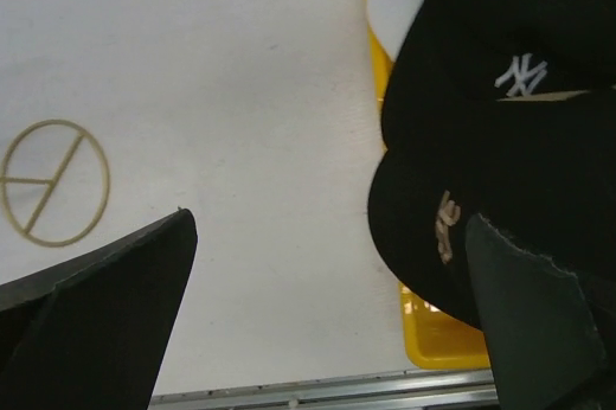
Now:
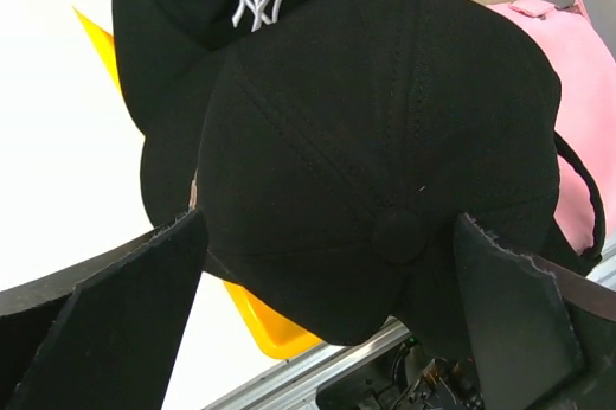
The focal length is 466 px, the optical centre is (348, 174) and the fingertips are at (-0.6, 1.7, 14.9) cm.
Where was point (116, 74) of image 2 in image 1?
[381, 90]
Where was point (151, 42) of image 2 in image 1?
[423, 77]
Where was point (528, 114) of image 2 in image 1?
out of view
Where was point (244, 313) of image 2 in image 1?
[405, 316]
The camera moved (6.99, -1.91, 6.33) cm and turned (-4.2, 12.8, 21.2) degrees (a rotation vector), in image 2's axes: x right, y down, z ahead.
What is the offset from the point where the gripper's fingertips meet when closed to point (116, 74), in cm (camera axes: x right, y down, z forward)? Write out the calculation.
Same point in image 1: (381, 90)
Lens distortion: small
Without the rotation = (381, 90) rotated by (4.2, -12.8, -21.2) degrees = (238, 66)
Parallax in x = 238 - 116 = 122 px
Pixels from centre = 238 - 348 = -110 px
Depth = (focal length * move right - pixels from centre * move ahead) / parallax = (466 * 6.99 - (-110) * 6.33) / 122 = (3257.34 - (-696.3)) / 122 = 3953.64 / 122 = 32.4 cm
Right of the camera: about -16.3 cm
Down from the camera: about -7.1 cm
Offset = (right, down, depth) - fingertips = (-16.3, -7.1, 32.4) - (-0.6, 1.7, 14.9) = (-15.7, -8.8, 17.5) cm
Between the fingers? no
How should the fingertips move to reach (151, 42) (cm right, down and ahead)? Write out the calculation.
Same point in image 1: (423, 77)
Lens distortion: small
Without the rotation = (423, 77) rotated by (4.2, -12.8, -21.2) degrees = (274, 40)
Parallax in x = 274 - 151 = 123 px
Pixels from centre = 274 - 348 = -74 px
Depth = (focal length * move right - pixels from centre * move ahead) / parallax = (466 * 6.99 - (-74) * 6.33) / 123 = (3257.34 - (-468.42)) / 123 = 3725.76 / 123 = 30.3 cm
Right of the camera: about -13.0 cm
Down from the camera: about -8.7 cm
Offset = (right, down, depth) - fingertips = (-13.0, -8.7, 30.3) - (-0.6, 1.7, 14.9) = (-12.4, -10.4, 15.4) cm
Between the fingers? no
